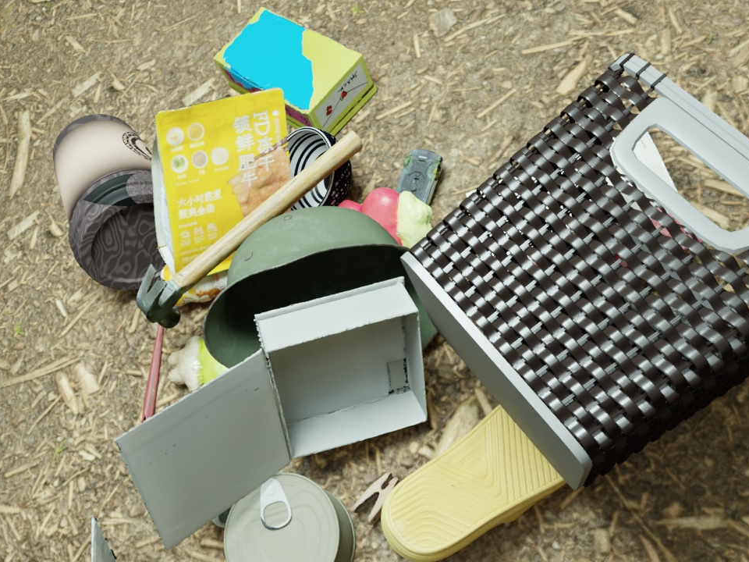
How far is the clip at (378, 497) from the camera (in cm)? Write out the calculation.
Edge pixels: (397, 476), (368, 523)
Physical size across the line of sight ≈ 6.0 cm
Size in pixels = √((397 − 368)² + (523 − 476)²) = 55 px
Focal length ≈ 720 px
Depth = focal length × physical size / size in pixels = 720 × 6.0 / 55 = 78.5 cm
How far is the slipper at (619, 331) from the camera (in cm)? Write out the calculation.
Edge pixels: (482, 331), (739, 332)
Physical size across the line of sight ≈ 27.7 cm
Size in pixels = √((739 − 482)² + (332 − 331)²) = 257 px
Depth = focal length × physical size / size in pixels = 720 × 27.7 / 257 = 77.6 cm
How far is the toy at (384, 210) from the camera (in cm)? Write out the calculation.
Edge pixels: (344, 200), (414, 244)
Physical size across the line of sight ≈ 10.4 cm
Size in pixels = √((414 − 344)² + (244 − 200)²) = 83 px
Depth = focal length × physical size / size in pixels = 720 × 10.4 / 83 = 90.2 cm
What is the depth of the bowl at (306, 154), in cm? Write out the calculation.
Edge pixels: (314, 127), (314, 207)
Physical size across the line of sight ≈ 10.6 cm
Size in pixels = 207 − 127 = 80 px
Depth = focal length × physical size / size in pixels = 720 × 10.6 / 80 = 95.4 cm
